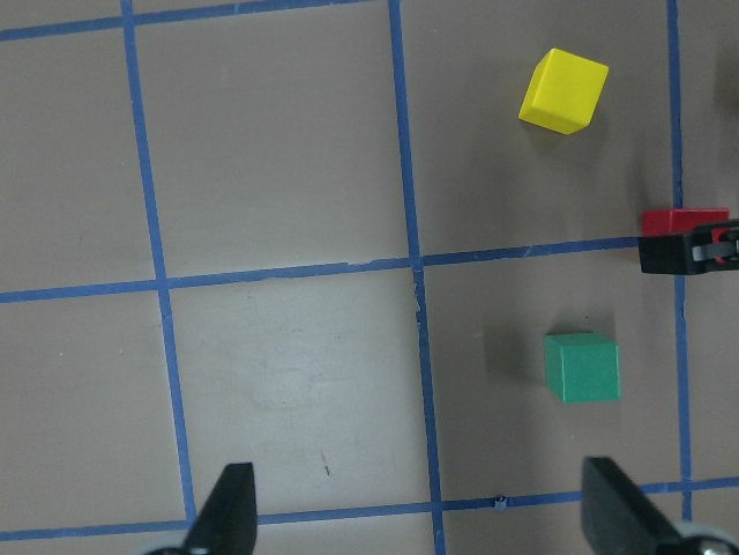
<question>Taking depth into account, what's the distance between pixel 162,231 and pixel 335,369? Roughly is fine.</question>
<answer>207 mm</answer>
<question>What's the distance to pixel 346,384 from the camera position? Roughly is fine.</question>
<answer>508 mm</answer>
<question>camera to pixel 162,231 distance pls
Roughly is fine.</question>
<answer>498 mm</answer>
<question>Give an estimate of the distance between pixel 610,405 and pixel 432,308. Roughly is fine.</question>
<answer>192 mm</answer>
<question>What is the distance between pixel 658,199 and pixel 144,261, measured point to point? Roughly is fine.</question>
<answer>477 mm</answer>
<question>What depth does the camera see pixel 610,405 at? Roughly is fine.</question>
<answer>504 mm</answer>
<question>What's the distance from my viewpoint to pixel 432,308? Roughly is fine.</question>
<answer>499 mm</answer>
